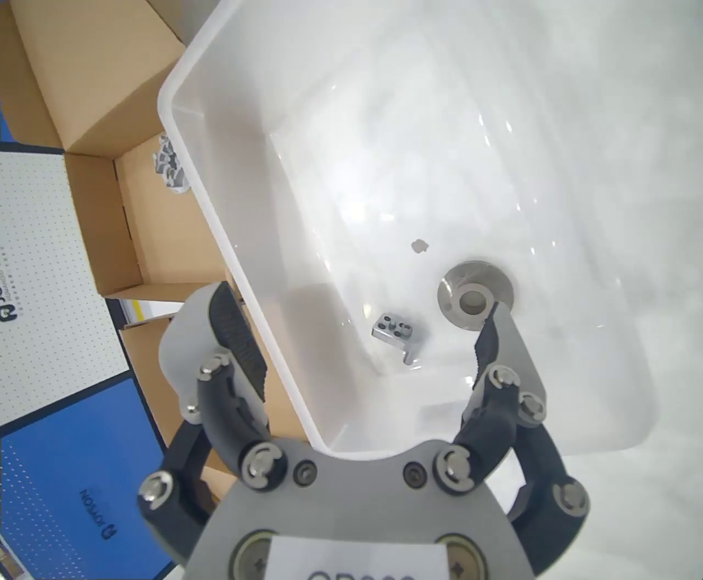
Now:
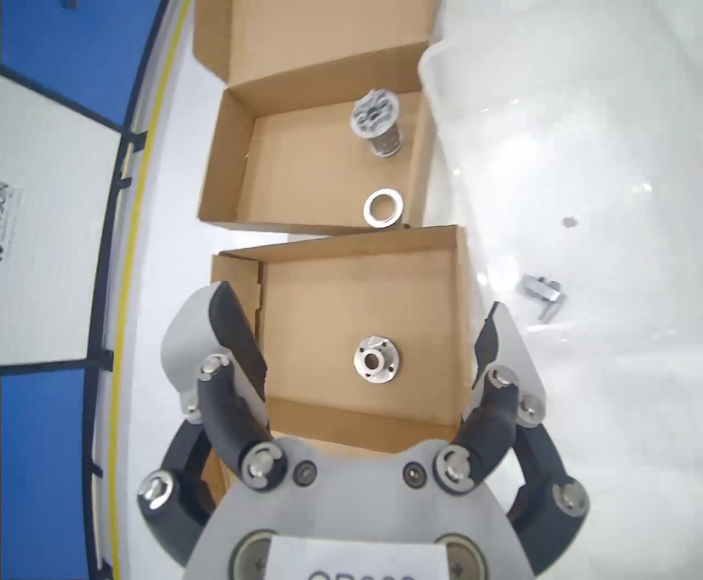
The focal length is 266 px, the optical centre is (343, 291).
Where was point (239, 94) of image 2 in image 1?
[80, 150]
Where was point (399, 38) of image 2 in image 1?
[161, 57]
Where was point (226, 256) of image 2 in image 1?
[130, 328]
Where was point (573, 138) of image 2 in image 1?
[411, 122]
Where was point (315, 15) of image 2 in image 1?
[89, 48]
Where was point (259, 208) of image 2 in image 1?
[152, 260]
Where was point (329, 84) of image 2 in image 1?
[143, 117]
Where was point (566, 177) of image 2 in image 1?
[408, 185]
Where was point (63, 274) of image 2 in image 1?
[62, 322]
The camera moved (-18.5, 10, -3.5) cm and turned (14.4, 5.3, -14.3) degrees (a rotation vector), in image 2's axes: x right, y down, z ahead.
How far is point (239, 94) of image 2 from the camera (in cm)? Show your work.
Match in image 1: (80, 150)
Lens distortion: too large to triangulate
Depth ≈ 38.2 cm
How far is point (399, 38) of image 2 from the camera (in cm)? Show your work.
Match in image 1: (161, 57)
Lens distortion: too large to triangulate
Depth ≈ 26.8 cm
